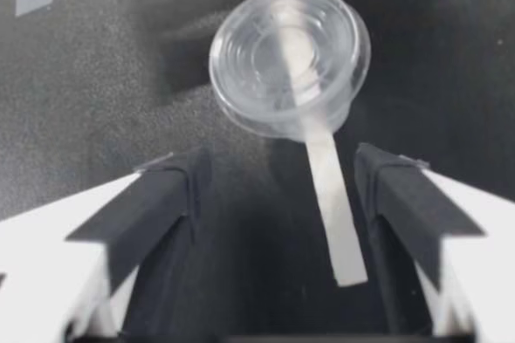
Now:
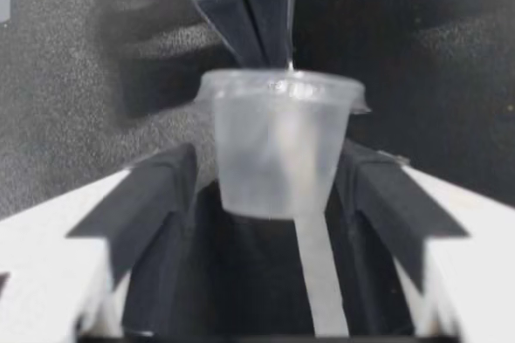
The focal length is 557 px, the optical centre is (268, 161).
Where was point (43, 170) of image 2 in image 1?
[84, 137]
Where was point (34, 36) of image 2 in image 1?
[74, 18]
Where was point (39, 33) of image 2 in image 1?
[79, 15]
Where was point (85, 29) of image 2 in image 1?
[122, 9]
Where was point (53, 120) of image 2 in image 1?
[93, 92]
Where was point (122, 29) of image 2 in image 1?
[156, 7]
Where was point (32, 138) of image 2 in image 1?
[74, 109]
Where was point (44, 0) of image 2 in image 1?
out of view
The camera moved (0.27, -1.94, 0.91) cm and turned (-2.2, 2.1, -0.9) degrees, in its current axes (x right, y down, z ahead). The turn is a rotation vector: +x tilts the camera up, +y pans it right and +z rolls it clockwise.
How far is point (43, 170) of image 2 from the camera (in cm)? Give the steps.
In image 1: (84, 137)
Lens distortion: small
With the camera's turn undone = (84, 137) rotated by (2.2, -2.1, 0.9) degrees = (61, 112)
Disparity in y = 112 − 170 = -58 px
Pixels from centre = 112 − 161 = -49 px
Depth = (focal length × move down − pixels from centre × move ahead) ÷ disparity = (557 × (-1.94) − (-49) × 0.91) ÷ (-58) = (-1080.58 − (-44.59)) ÷ (-58) = -1035.99 ÷ (-58) = 17.9 cm
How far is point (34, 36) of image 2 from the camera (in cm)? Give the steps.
In image 1: (74, 18)
Lens distortion: small
With the camera's turn undone = (74, 18) rotated by (2.2, -2.1, 0.9) degrees = (51, -10)
Disparity in y = -10 − 36 = -46 px
Pixels from centre = -10 − 161 = -171 px
Depth = (focal length × move down − pixels from centre × move ahead) ÷ disparity = (557 × (-1.94) − (-171) × 0.91) ÷ (-46) = (-1080.58 − (-155.61)) ÷ (-46) = -924.97 ÷ (-46) = 20.1 cm
